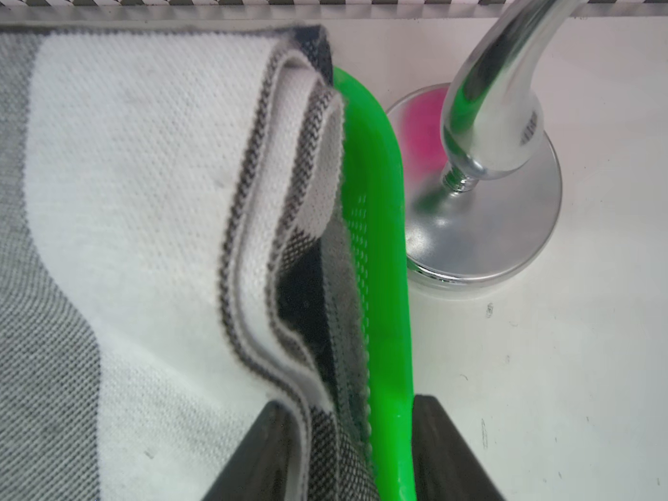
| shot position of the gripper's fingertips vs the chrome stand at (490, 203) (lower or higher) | Lower |
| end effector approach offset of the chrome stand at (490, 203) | 16 centimeters |
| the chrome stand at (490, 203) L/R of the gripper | Right |
